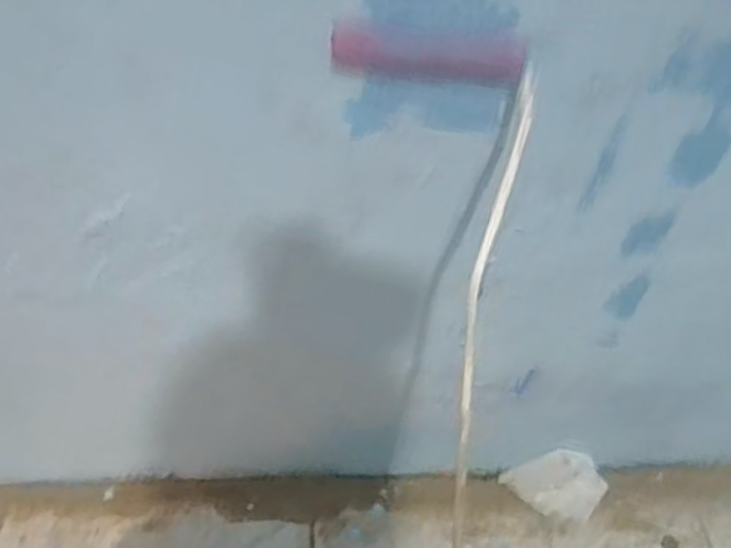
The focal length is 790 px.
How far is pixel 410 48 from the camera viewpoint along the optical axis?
0.439 metres

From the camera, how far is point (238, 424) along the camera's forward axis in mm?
727

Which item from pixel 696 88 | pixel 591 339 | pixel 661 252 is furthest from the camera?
pixel 591 339

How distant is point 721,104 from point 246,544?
558mm

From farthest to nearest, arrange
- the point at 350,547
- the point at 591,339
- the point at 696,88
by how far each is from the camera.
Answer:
the point at 350,547 > the point at 591,339 > the point at 696,88

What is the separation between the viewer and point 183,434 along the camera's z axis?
0.728 m

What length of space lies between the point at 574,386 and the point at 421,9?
1.336 feet

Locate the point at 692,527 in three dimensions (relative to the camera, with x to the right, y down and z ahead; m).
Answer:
(0.333, 0.258, 0.807)

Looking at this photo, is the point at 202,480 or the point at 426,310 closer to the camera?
the point at 426,310

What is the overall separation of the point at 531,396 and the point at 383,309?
0.628ft

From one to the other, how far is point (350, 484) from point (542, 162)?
17.19 inches

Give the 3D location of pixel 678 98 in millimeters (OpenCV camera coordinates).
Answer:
(189, -106, 480)

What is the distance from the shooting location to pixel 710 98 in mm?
481

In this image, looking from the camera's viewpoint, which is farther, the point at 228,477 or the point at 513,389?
the point at 228,477

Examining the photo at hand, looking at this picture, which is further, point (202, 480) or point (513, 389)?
point (202, 480)

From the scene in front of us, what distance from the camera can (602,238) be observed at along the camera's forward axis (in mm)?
563

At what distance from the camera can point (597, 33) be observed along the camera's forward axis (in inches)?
17.24

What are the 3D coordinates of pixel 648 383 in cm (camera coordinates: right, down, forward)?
(25.5, 9.8, 71.4)

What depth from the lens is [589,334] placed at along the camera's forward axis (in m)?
0.649

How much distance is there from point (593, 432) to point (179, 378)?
40.2 centimetres

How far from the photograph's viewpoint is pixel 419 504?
31.32 inches

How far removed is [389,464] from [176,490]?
0.703 feet

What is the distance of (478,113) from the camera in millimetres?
474
